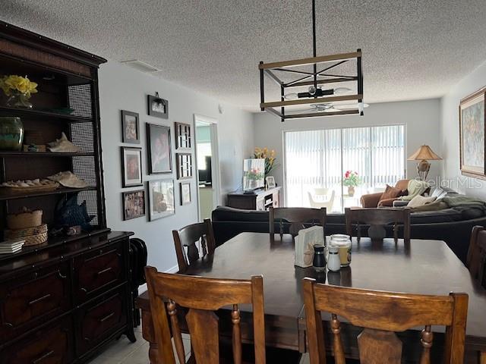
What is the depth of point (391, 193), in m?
6.223
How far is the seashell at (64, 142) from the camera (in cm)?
264.1
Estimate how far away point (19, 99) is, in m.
2.285
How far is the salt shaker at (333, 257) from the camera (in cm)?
180.7
